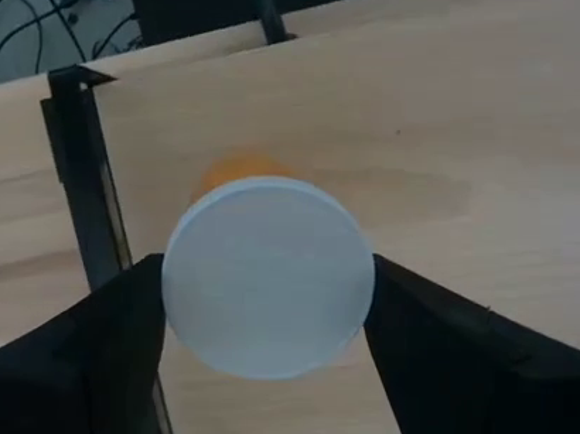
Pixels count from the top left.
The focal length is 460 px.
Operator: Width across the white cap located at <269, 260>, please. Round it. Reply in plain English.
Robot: Width-wise, the white cap located at <269, 260> comes in at 2 inches.
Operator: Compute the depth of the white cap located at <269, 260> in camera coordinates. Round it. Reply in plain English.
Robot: In camera coordinates, the white cap located at <269, 260> has a depth of 4 inches.
